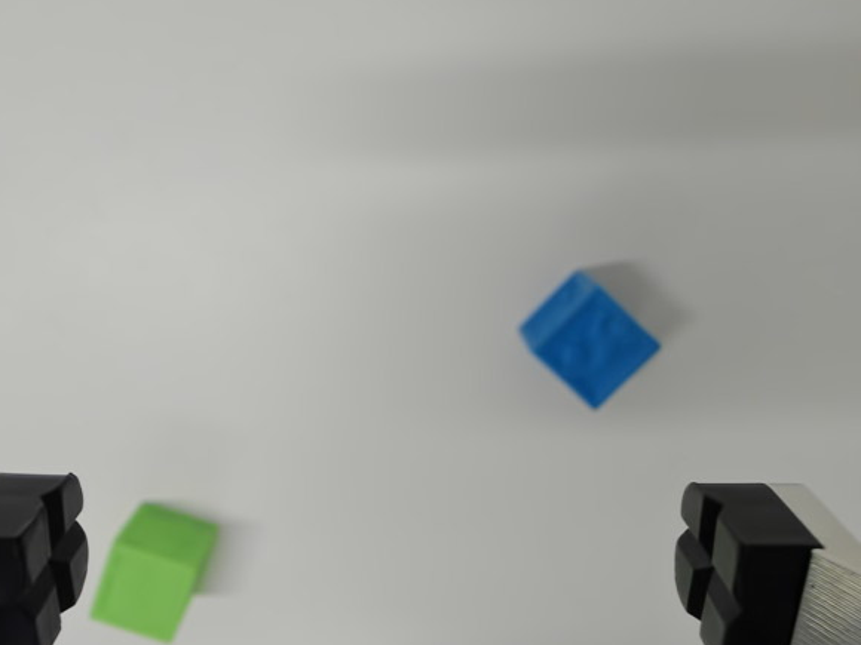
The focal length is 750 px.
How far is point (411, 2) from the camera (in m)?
0.420
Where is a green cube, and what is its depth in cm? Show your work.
Location: (153, 571)
Edge pixels: (109, 554), (198, 588)
Size in the image = √((198 − 109)² + (588 − 554)²) = 95 px
Actual size ≈ 5.5 cm
Depth = focal length × actual size ÷ size in the image = 750 × 5.5 ÷ 95 = 43.4 cm
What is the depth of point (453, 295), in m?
0.467
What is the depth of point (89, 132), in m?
0.438
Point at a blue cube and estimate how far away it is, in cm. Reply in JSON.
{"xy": [590, 338], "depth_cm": 40.7}
